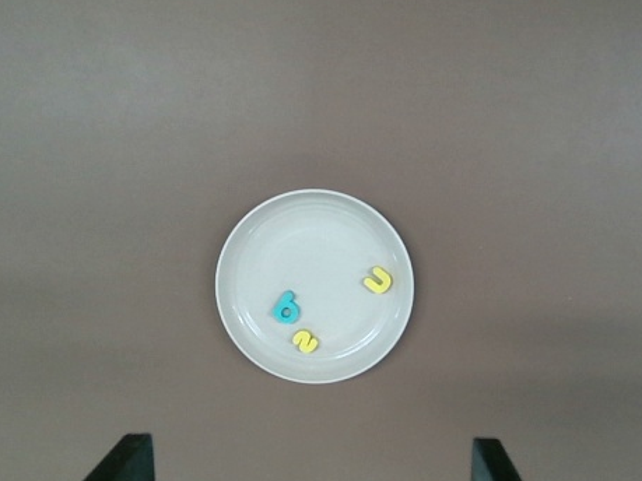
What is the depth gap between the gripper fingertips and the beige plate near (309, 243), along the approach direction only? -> approx. 396 mm
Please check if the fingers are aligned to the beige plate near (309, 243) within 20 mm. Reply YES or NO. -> NO
